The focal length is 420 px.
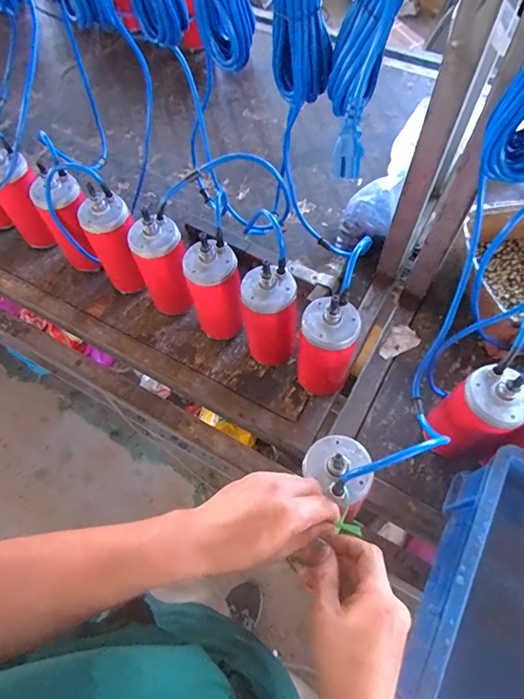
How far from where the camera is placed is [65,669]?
27.8 cm

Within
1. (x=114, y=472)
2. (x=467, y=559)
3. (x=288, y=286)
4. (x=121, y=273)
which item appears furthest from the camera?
(x=114, y=472)

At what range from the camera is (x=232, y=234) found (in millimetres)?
795

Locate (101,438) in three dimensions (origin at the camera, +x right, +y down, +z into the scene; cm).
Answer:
(-55.7, 30.8, 146.5)

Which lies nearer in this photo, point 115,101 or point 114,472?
point 115,101

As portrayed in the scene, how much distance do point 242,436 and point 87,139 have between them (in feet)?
2.926

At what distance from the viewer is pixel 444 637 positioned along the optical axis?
0.405 m

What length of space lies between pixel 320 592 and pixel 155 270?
48.4 cm

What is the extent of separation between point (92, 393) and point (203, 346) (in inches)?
31.41

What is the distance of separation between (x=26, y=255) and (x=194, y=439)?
0.505 meters

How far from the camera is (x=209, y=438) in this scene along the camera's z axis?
650 millimetres

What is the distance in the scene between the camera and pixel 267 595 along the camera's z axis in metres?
1.239

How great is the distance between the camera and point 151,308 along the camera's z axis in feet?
2.513

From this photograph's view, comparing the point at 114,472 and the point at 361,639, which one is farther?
the point at 114,472

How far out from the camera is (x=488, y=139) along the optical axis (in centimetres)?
39.6

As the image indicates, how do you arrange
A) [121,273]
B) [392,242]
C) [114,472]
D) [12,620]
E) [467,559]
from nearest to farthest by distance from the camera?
[12,620]
[467,559]
[392,242]
[121,273]
[114,472]

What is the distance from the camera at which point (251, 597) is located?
118.0 centimetres

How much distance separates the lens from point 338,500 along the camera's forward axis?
436 millimetres

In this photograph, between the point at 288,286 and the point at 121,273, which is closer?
the point at 288,286

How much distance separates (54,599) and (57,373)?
3.805 ft

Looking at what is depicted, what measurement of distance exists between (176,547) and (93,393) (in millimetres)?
1113

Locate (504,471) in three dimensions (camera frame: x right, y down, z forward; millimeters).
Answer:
(270, 135, 471)

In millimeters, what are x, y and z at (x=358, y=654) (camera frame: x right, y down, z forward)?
(75, 238, 330)
